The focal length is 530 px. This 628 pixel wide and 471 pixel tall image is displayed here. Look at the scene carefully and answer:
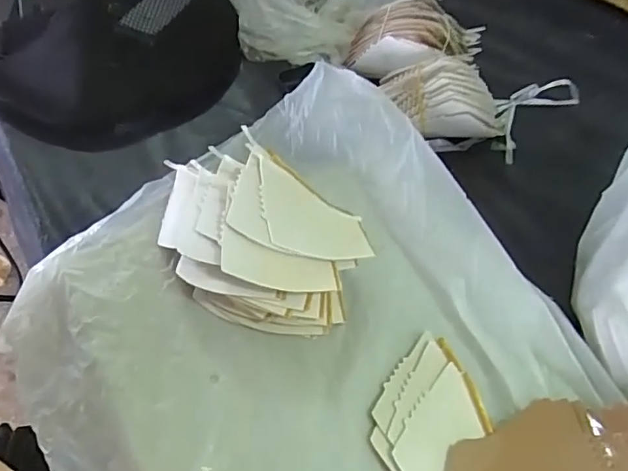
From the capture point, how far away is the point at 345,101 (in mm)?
456

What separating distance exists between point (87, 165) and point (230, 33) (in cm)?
22.1

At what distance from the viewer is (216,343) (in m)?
0.35

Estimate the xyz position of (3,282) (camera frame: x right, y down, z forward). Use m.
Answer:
(-0.720, 0.109, 1.148)

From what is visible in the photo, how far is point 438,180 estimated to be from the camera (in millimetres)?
423

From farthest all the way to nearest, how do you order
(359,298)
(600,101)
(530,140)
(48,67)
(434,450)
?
(600,101), (530,140), (48,67), (359,298), (434,450)

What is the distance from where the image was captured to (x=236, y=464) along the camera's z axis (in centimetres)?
31.2

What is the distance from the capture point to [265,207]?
14.11 inches

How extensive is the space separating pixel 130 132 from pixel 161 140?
0.03 m

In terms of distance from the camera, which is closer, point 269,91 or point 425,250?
point 425,250

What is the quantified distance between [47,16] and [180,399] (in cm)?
38.7

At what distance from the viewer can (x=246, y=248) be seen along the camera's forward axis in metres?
0.34

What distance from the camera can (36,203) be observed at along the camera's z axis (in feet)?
1.36

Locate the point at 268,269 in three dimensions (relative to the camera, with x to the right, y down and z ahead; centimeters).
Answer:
(-3.0, 2.1, 33.5)

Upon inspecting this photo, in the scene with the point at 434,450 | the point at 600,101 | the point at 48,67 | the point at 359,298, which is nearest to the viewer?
the point at 434,450

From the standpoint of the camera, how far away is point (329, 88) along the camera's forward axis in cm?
45.4

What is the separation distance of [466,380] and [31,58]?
474mm

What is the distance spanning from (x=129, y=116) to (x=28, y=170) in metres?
0.11

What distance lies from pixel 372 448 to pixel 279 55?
0.41 metres

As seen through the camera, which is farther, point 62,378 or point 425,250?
point 425,250

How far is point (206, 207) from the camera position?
1.217 ft

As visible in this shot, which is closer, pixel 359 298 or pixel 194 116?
pixel 359 298

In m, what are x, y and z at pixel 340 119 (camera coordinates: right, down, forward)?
(0.021, -0.100, 0.458)
